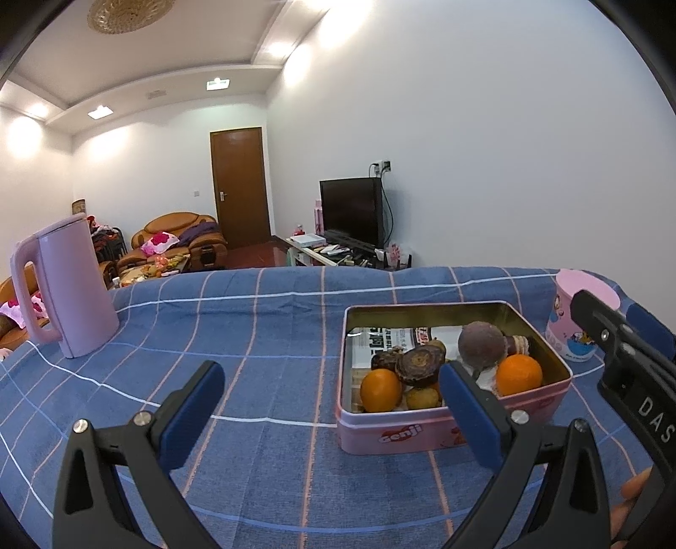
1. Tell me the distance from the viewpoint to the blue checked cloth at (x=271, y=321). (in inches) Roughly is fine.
I'd estimate 13 in.
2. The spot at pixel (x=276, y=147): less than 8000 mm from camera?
yes
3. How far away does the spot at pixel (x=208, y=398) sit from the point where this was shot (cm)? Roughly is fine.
About 8 cm.
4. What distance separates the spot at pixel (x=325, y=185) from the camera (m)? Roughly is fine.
Maybe 1.97 m.
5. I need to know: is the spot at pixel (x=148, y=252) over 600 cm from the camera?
no
